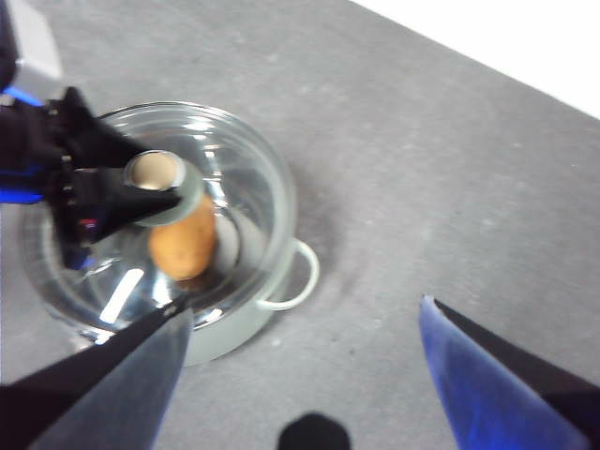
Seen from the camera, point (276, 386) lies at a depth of forty-six centimetres.
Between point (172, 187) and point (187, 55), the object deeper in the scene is point (187, 55).
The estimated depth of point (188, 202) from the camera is thirty-six centimetres.
